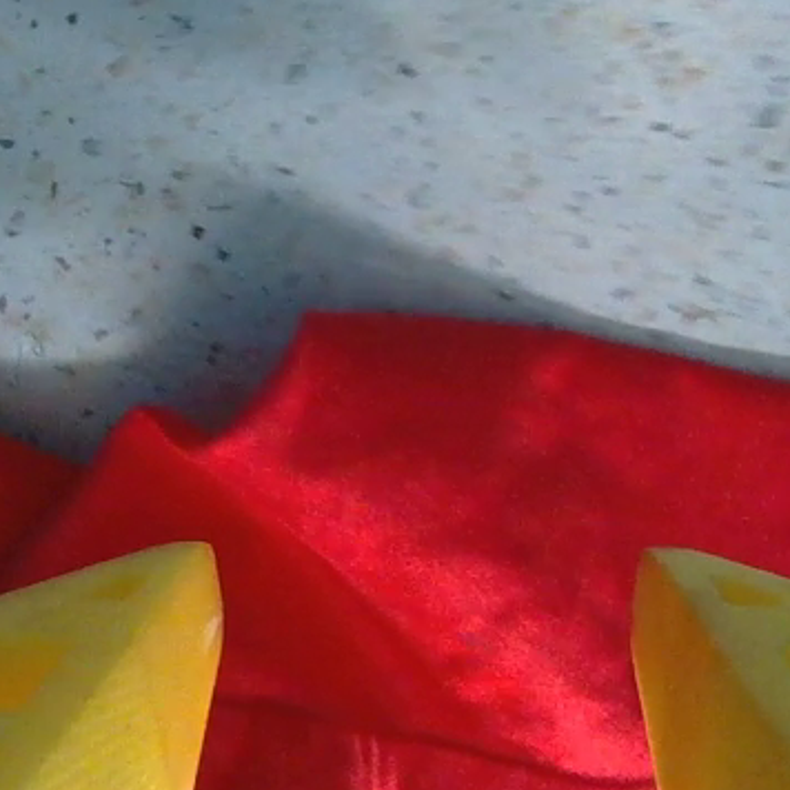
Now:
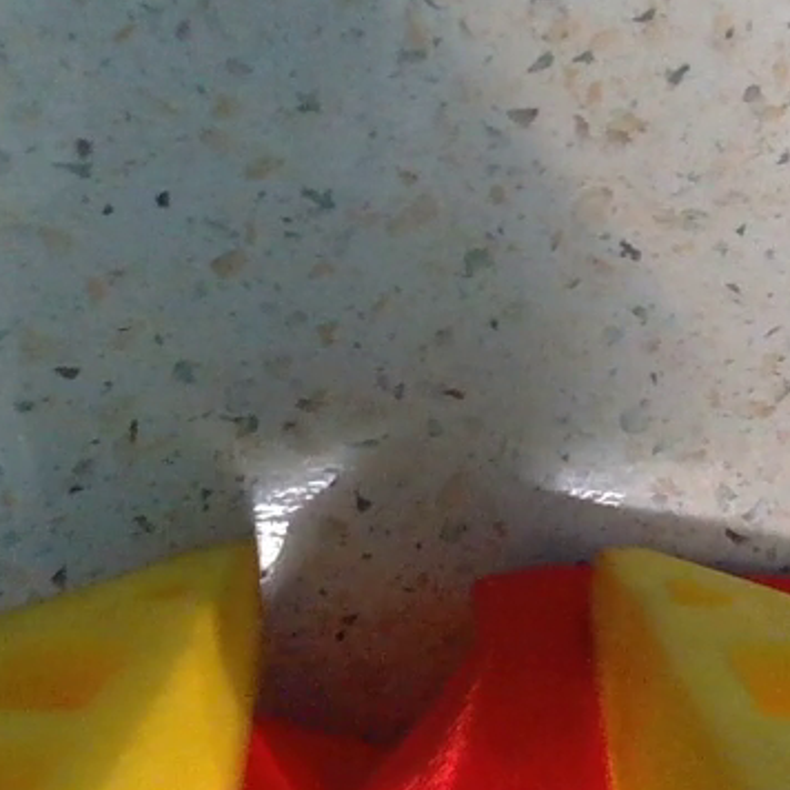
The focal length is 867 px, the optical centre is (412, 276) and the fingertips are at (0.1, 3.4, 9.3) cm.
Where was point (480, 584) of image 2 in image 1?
[307, 318]
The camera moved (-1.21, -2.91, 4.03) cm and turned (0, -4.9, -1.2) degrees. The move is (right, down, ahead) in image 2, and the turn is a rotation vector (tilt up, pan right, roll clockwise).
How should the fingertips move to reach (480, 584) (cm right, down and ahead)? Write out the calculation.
In image 1: (307, 318)
Lens distortion: small
Without the rotation = (307, 318) rotated by (0, 4.9, 1.2) degrees = (381, 316)
Disparity in y = 316 - 584 = -268 px
Pixels from centre = 316 - 276 = 40 px
Depth = (focal length * move down - pixels from centre * move ahead) / disparity = (867 * (-2.91) - 40 * 4.03) / (-268) = (-2522.97 - 161.2) / (-268) = -2684.17 / (-268) = 10.0 cm
Right of the camera = (x - centre x) * depth / focal length = (480 - 412) * 10.0 / 867 = 0.8 cm
Down from the camera = (y - centre y) * depth / focal length = (584 - 276) * 10.0 / 867 = 3.6 cm
From the fingertips = (right, down, depth) - fingertips = (0.8, 3.6, 10.0) - (0.1, 3.4, 9.3) = (0.7, 0.2, 0.7) cm
Between the fingers? maybe
